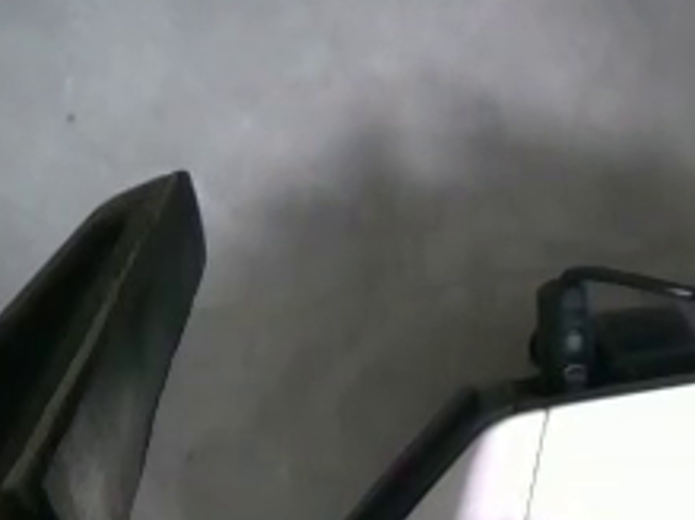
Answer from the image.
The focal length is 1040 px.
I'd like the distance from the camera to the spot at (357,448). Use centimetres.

It's 67.7 cm away.

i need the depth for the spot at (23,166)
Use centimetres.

About 64.7 cm from the camera.

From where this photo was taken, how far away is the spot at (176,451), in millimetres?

678 mm from the camera.

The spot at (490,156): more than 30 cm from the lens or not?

Yes

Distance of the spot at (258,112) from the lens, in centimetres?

That's 64.2 cm.

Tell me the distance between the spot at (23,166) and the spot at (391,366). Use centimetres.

That's roughly 25.1 cm.

